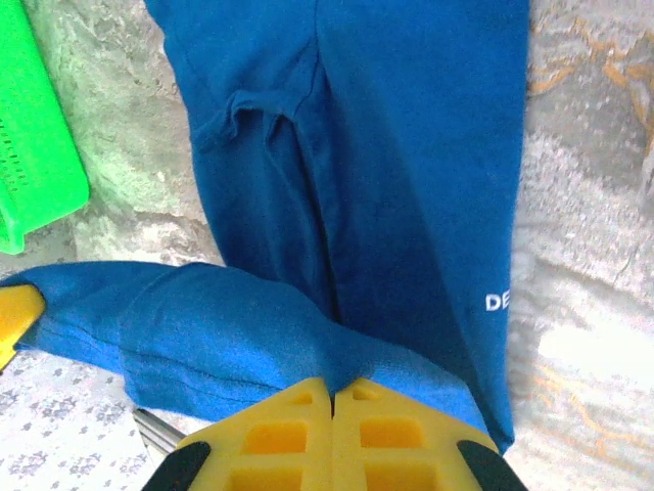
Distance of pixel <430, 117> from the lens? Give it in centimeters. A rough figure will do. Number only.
17

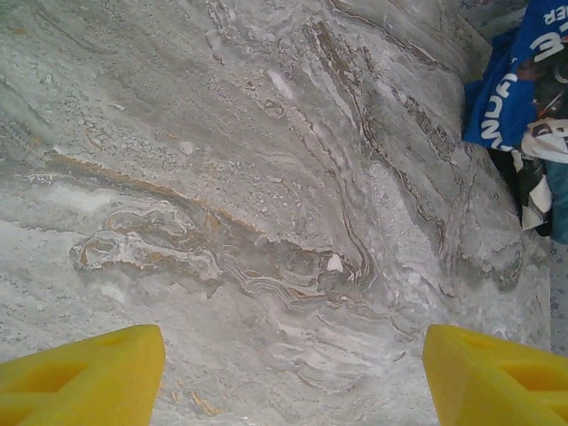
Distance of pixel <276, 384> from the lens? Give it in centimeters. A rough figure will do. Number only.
30

